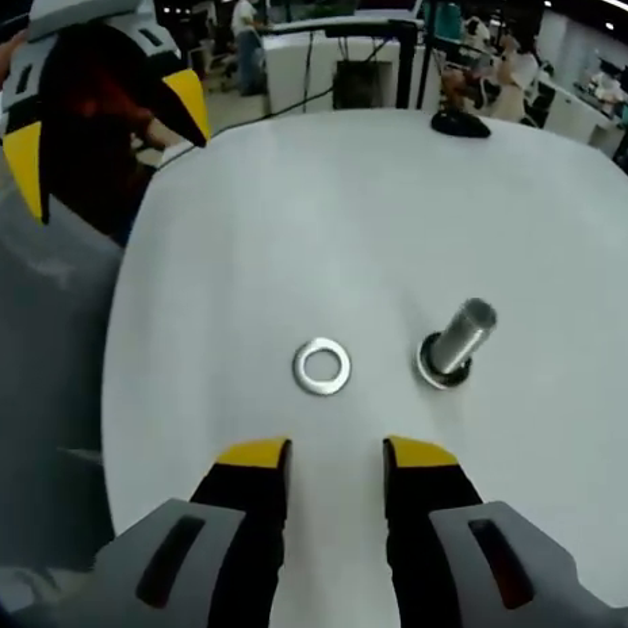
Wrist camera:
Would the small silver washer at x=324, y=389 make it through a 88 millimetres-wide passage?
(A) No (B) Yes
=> (B) Yes
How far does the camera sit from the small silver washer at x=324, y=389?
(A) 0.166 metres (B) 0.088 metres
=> (A) 0.166 metres
